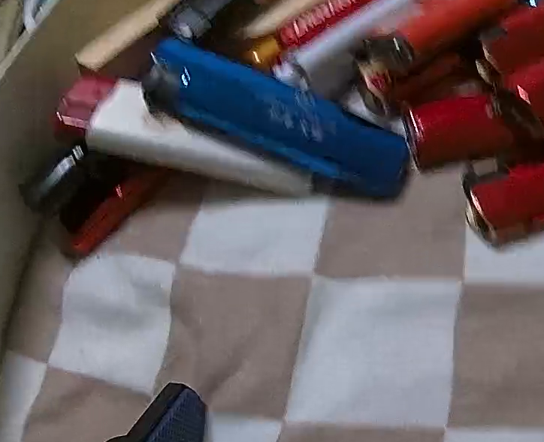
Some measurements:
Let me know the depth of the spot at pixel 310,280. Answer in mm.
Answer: roughly 120 millimeters
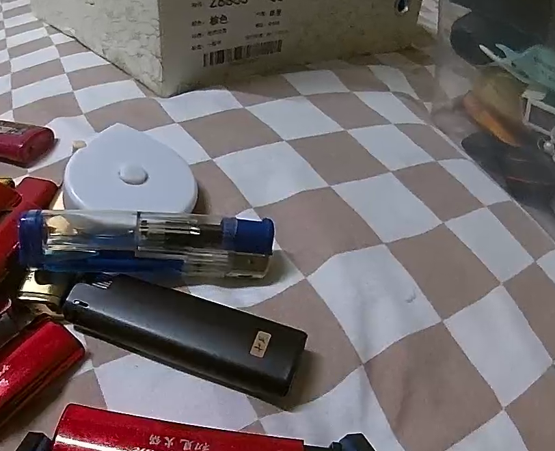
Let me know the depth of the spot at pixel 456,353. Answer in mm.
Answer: roughly 128 millimeters
